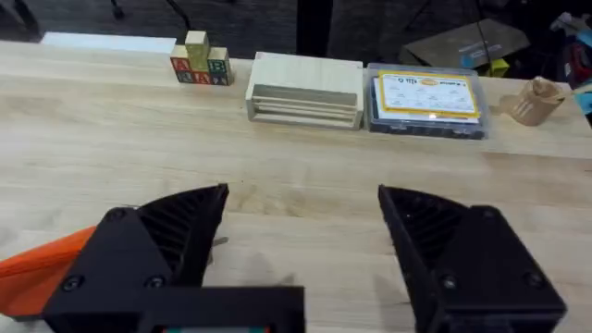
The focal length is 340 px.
What is the maximum extent of the pale wooden box? Answer in mm.

183 mm

To pick up the pale wooden box, how wide is it across? Answer in mm.

117 mm

Depth of the pale wooden box from the viewer? Answer in mm.

545 mm

